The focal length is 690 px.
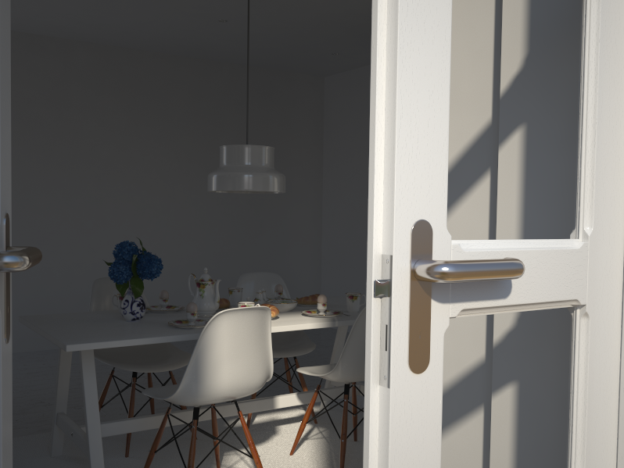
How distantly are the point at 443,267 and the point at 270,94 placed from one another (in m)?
6.08

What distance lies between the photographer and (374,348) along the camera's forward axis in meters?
0.97

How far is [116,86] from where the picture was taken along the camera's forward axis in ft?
19.6

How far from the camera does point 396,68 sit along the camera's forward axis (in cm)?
95

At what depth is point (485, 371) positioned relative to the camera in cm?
167

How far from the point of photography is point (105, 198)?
5929 mm

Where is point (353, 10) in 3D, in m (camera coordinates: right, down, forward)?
(0.28, -1.55, 4.85)

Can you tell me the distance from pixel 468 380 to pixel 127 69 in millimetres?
5058

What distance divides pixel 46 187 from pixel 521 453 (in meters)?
4.97

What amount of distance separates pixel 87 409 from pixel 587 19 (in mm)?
2277

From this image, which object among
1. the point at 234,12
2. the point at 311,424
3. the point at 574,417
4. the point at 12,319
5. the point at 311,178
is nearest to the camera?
the point at 574,417

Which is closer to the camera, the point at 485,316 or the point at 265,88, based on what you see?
the point at 485,316

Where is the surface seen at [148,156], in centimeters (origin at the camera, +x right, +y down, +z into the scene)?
(-145, -69, 613)

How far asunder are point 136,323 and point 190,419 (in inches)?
21.4

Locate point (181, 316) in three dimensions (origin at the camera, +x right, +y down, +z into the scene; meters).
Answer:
(-0.61, 0.39, 3.20)

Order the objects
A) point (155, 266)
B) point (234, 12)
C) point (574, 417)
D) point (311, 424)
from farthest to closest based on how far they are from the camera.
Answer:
1. point (234, 12)
2. point (311, 424)
3. point (155, 266)
4. point (574, 417)

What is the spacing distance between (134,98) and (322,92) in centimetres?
202

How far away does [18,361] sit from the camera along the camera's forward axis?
206 inches

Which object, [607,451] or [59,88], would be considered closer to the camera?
[607,451]

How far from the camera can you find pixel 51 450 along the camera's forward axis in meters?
3.15

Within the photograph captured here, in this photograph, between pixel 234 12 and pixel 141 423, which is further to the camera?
pixel 234 12

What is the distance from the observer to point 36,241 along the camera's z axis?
5617mm

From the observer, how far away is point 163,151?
6.21 meters
